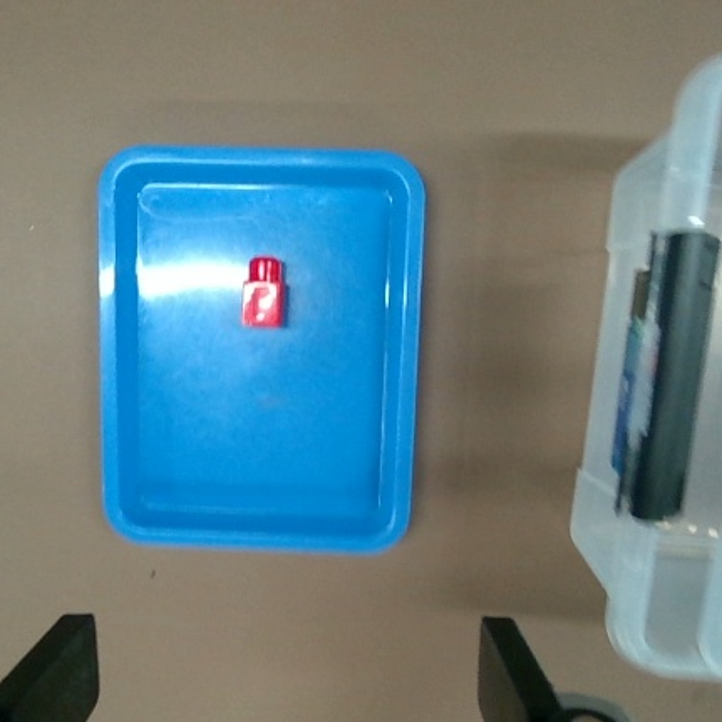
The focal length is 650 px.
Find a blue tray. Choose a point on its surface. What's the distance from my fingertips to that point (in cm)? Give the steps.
Where the fingertips would meet: at (287, 654), depth ≈ 16.4 cm
Blue tray: at (253, 436), depth ≈ 57.8 cm
Forward = object depth - fingertip depth = 57.8 - 16.4 = 41.4 cm
Right of the fingertips ≈ -5.6 cm
Down from the fingertips ≈ -3.8 cm
Distance = √(forward² + right² + down²) = √(41.4² + (-5.6)² + (-3.8)²) = 41.9 cm
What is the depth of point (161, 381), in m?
0.573
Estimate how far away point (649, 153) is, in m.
0.482
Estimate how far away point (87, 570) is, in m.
0.600
